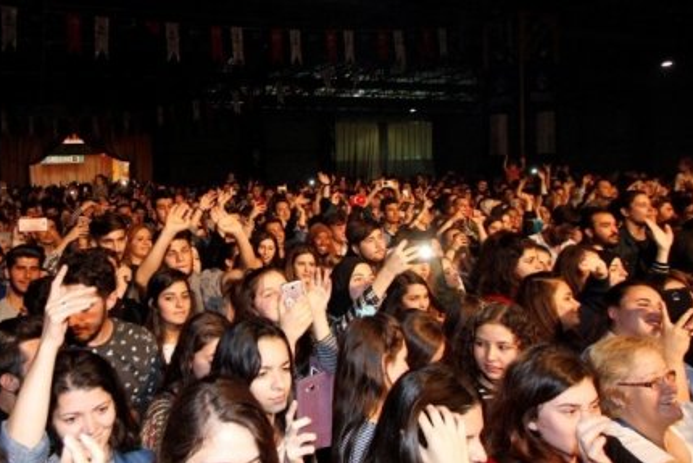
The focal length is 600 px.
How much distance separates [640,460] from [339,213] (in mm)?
5812

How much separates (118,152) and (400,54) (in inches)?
551

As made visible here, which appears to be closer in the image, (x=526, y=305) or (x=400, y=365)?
(x=400, y=365)

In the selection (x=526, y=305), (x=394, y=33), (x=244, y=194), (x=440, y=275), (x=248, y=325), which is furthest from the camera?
(x=244, y=194)

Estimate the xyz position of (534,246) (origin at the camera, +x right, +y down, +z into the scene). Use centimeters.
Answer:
(137, 10, 472)

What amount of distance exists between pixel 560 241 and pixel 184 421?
17.3ft

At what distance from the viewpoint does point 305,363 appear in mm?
3471

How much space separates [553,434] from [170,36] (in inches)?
367

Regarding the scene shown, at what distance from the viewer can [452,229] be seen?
21.6ft

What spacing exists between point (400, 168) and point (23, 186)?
1571 cm

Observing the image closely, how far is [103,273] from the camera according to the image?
3.12 m

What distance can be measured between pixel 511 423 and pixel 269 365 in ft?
2.95

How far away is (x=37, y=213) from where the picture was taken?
301 inches

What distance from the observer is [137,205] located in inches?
427

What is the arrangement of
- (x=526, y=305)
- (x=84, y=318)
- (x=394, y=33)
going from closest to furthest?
(x=84, y=318) < (x=526, y=305) < (x=394, y=33)

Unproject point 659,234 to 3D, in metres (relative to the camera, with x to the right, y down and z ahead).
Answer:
(2.54, 0.01, 5.37)

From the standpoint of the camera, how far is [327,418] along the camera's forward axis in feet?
8.58

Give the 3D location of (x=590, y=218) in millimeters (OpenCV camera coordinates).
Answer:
(2327, -143, 6213)

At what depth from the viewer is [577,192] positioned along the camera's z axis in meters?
11.6

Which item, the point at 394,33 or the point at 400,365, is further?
the point at 394,33

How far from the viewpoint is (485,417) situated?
8.46 feet

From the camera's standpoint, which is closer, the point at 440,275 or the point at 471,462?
the point at 471,462

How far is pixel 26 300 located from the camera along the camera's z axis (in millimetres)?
3425
